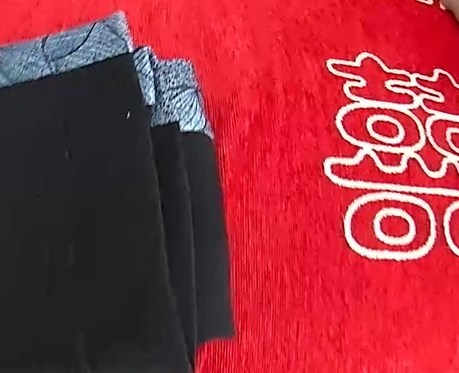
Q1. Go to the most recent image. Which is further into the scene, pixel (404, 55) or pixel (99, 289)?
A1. Pixel (404, 55).

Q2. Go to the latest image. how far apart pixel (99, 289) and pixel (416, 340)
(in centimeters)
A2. About 21.2 cm.

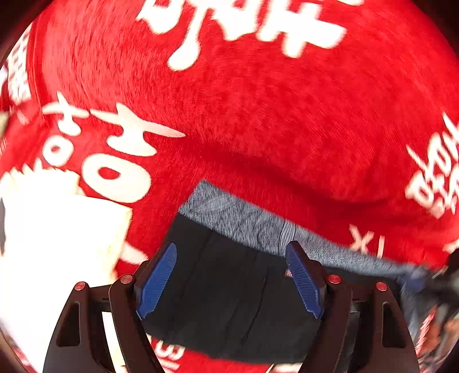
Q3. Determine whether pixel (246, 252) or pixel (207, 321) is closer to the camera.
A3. Pixel (207, 321).

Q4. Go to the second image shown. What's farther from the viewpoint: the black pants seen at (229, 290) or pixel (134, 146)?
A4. Pixel (134, 146).

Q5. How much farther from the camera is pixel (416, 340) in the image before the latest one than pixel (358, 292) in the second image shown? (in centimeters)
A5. 18.9 cm.

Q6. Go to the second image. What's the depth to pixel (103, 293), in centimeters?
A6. About 6.2 cm.

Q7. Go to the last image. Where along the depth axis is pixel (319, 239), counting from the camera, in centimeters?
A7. About 22.4 cm.

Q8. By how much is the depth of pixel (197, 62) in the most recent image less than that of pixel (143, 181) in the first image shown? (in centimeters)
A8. 6.9 cm.

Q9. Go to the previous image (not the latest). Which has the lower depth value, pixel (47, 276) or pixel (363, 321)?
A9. Pixel (47, 276).

